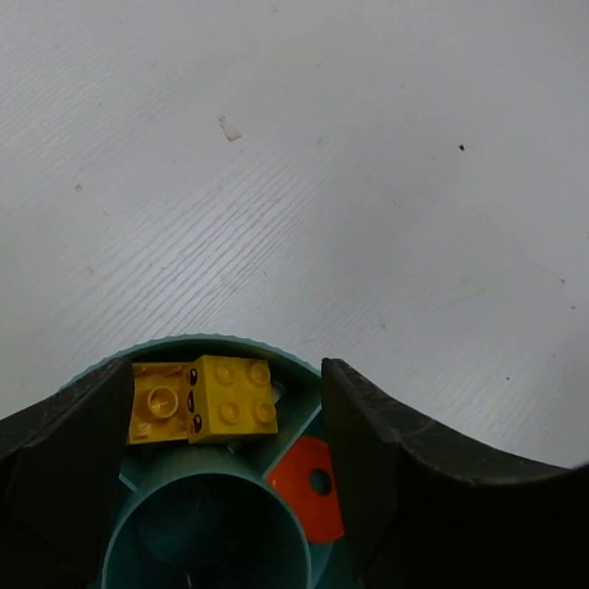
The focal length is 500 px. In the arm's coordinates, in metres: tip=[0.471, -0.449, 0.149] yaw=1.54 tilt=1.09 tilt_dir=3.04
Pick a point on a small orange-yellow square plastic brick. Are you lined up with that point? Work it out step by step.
Small orange-yellow square plastic brick: at (229, 393)
Where the gripper would land if lowered vertically: (214, 376)
Offset right in the picture: about 0.005 m
Offset up in the picture: about -0.006 m
Picture right, in the arm's axes = (cos(yaw), sin(yaw)) = (cos(1.54), sin(1.54)) = (0.031, 1.000)
Picture up, in the arm's axes = (-sin(yaw), cos(yaw)) = (-1.000, 0.031)
Move = offset right * picture right + offset up * picture up = 0.005 * (0.031, 1.000) + (-0.006) * (-1.000, 0.031) = (0.006, 0.005) m
Goal = tip + move = (0.471, -0.449) + (0.006, 0.005) = (0.477, -0.444) m
Distance to move = sqrt(0.006^2 + 0.005^2) = 0.008 m
Lined up (within 0.02 m)? 0.008 < 0.02, so yes
